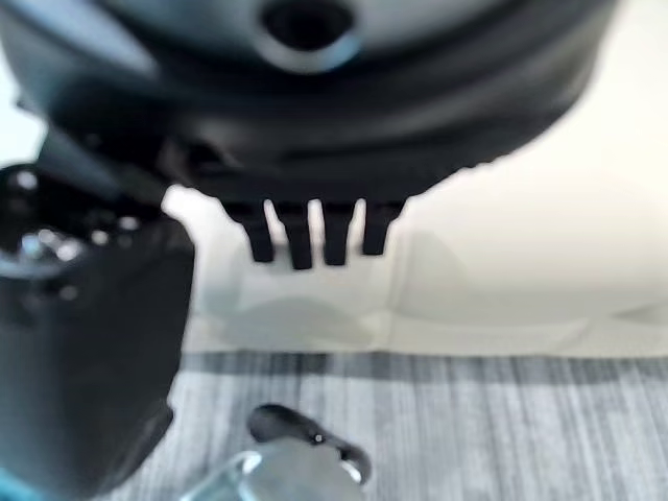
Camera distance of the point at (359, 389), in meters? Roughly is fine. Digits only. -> 0.53
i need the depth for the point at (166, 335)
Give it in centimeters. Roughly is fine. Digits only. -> 9
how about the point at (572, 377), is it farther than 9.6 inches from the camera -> yes
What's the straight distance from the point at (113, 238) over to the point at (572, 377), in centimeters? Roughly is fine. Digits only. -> 65
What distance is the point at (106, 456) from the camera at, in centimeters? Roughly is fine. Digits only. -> 9
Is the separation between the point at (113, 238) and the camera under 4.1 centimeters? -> no
